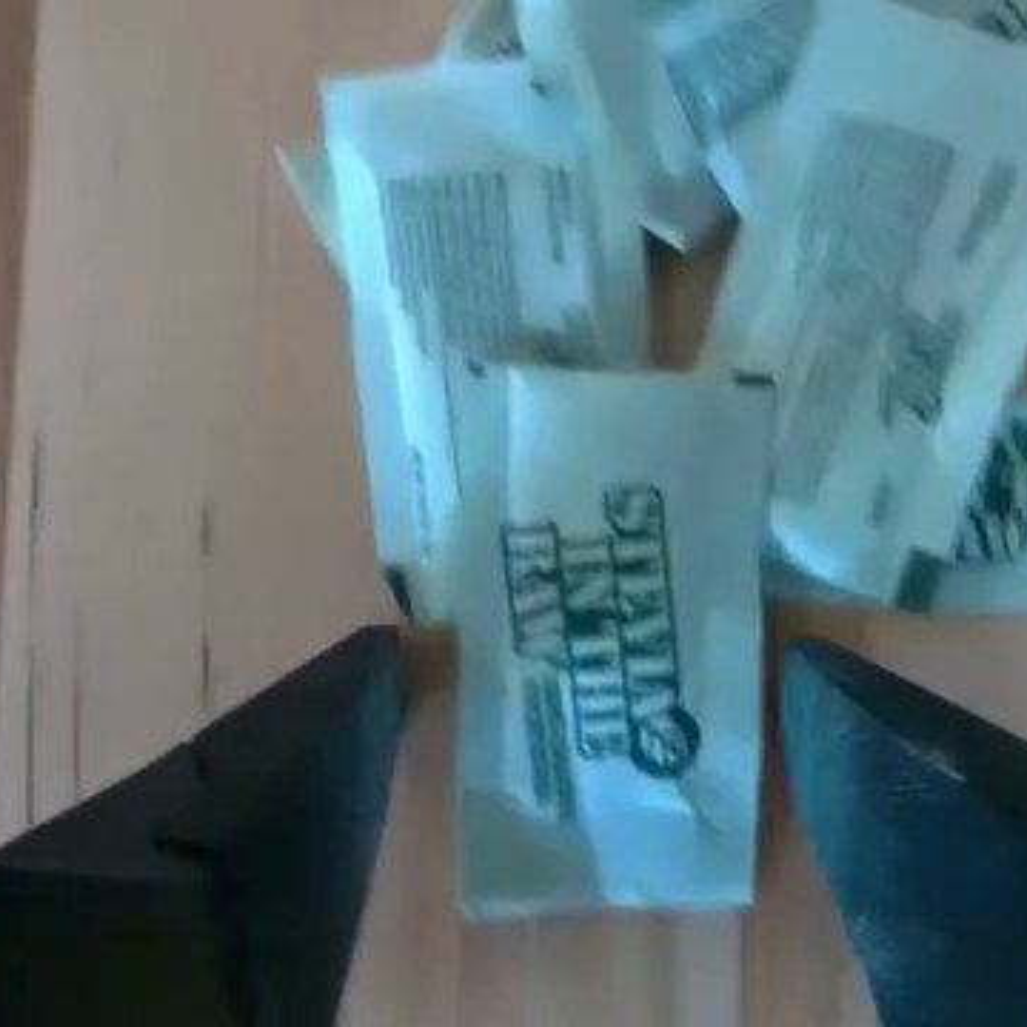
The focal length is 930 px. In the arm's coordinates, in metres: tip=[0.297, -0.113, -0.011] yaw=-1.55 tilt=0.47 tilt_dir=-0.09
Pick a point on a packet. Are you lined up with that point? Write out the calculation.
Packet: at (614, 457)
Where the gripper would land: (603, 683)
Gap right in the picture ≈ 0.000 m
Gap up in the picture ≈ 0.025 m
Picture right, in the arm's axes = (cos(yaw), sin(yaw)) = (cos(-1.55), sin(-1.55)) = (0.021, -1.000)
Picture up, in the arm's axes = (-sin(yaw), cos(yaw)) = (1.000, 0.021)
Move = gap right × picture right + gap up × picture up = 0.000 × (0.021, -1.000) + 0.025 × (1.000, 0.021) = (0.025, 0.001) m
New position = tip + move = (0.297, -0.113) + (0.025, 0.001) = (0.322, -0.112) m
Distance to move = √(0.025² + 0.001²) = 0.025 m
Lined up (within 0.02 m)? 0.025 ≥ 0.02, so no
